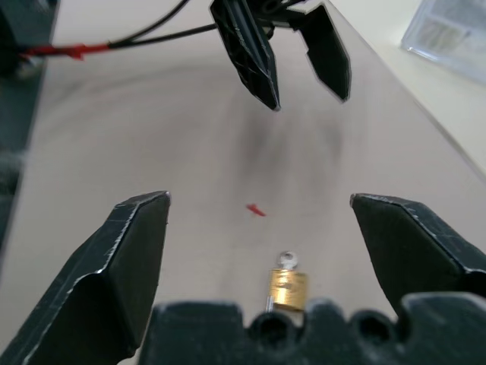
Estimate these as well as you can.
Side to side, the width of the brass padlock is about 2.3 cm.
Along the camera's viewing axis, the brass padlock is 17.9 cm out.
The maximum extent of the brass padlock is roughly 3.6 cm.
